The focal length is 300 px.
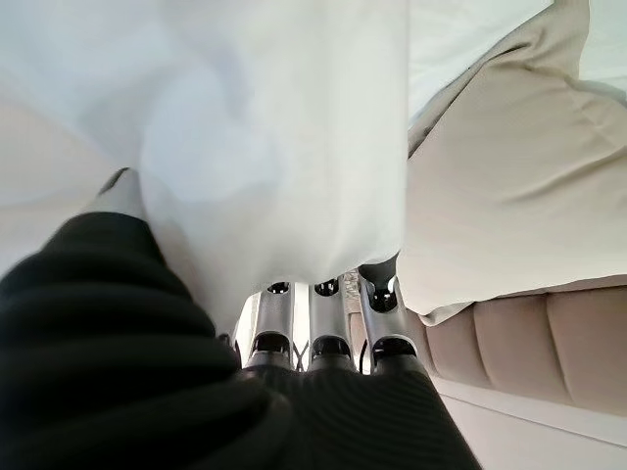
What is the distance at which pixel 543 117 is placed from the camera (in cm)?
37.3

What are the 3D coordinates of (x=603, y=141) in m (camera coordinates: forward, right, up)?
(0.379, 0.375, 0.089)

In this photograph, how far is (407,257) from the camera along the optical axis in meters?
0.567

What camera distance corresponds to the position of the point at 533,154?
37.7 centimetres

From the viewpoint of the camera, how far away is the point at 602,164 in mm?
373

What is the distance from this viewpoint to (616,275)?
0.450m

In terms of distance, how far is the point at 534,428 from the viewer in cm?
57.0

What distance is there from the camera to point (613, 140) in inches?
14.85

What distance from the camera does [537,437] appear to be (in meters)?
0.566

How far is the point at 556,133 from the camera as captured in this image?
1.232 ft

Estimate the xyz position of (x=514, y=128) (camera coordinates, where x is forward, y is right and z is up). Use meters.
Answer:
(0.373, 0.264, 0.103)
